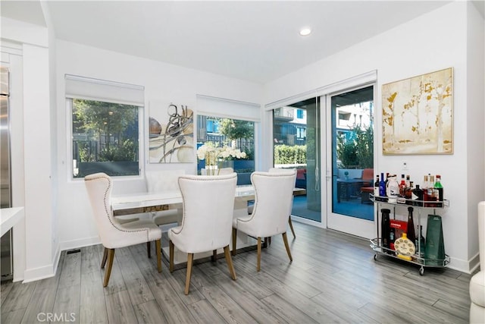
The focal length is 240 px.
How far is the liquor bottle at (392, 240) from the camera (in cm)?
264.1
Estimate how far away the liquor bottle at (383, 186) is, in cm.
271.5
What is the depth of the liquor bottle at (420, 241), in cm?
244.1
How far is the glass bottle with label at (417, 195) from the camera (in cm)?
237.7
